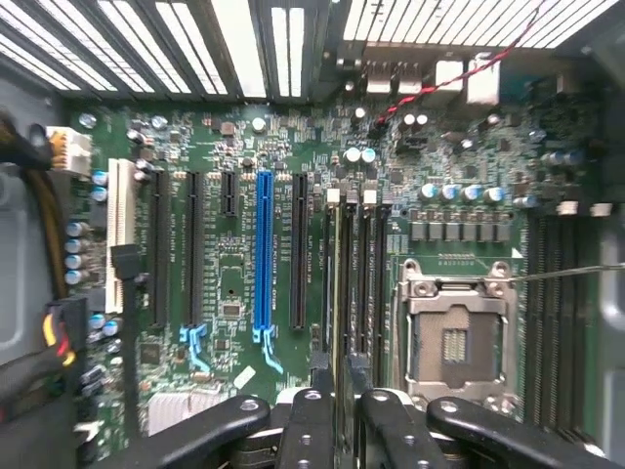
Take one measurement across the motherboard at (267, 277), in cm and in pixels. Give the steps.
Real span ≈ 26.8 cm
Edges: (67, 280), (518, 275)
Span in the image = √((518 - 67)² + (280 - 275)²) = 451 px
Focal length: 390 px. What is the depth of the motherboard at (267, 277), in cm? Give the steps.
Distance from the camera = focal length × real span / span in the image = 390 × 26.8 / 451 = 23.2 cm
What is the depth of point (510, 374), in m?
0.234
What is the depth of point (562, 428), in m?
0.233
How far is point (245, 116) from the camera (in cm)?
23.0
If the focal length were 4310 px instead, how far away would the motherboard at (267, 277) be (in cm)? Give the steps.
Distance from the camera = focal length × real span / span in the image = 4310 × 26.8 / 451 = 256.1 cm
